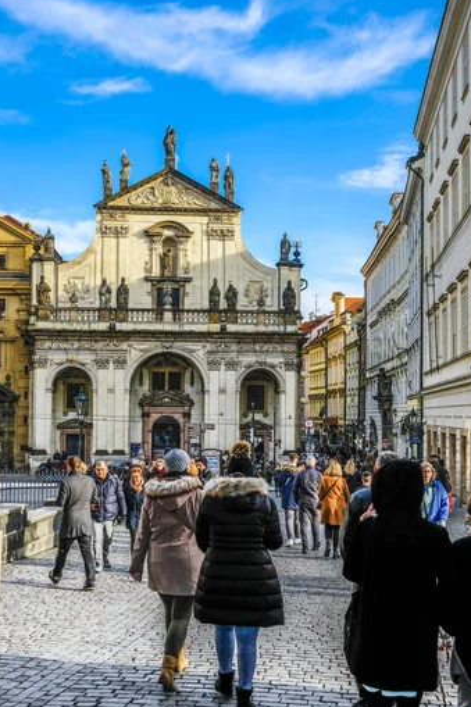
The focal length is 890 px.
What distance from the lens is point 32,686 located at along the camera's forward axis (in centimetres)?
687

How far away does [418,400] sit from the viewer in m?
34.0

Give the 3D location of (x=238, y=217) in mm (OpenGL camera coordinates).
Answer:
(167, 8229, -53812)

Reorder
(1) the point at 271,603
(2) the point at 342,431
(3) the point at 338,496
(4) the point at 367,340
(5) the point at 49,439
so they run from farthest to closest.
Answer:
(2) the point at 342,431 > (4) the point at 367,340 > (5) the point at 49,439 > (3) the point at 338,496 > (1) the point at 271,603

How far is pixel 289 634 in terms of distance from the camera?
915 centimetres

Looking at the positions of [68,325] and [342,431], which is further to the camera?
[342,431]

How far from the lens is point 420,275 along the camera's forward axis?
3376 cm

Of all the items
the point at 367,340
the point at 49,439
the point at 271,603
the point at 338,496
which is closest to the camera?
the point at 271,603

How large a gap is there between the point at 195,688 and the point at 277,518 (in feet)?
5.37

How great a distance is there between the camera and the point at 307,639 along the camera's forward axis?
8.89m

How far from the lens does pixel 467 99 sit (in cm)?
2219

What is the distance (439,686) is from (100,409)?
4486 centimetres

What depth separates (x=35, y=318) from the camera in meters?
51.5

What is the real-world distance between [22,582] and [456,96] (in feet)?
60.1

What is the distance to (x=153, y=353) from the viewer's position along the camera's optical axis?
171 ft

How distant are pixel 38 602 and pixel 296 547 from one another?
23.9ft

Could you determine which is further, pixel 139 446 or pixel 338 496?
pixel 139 446

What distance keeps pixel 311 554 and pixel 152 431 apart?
122 feet

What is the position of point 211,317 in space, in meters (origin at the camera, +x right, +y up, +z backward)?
(-1.39, 2.12, -52.25)

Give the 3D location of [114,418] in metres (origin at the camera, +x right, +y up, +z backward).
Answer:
(-6.98, -3.77, -51.03)

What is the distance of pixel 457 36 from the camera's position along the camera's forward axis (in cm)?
2423

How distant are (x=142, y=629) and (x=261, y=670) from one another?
78.9 inches

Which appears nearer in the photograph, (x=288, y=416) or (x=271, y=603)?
(x=271, y=603)
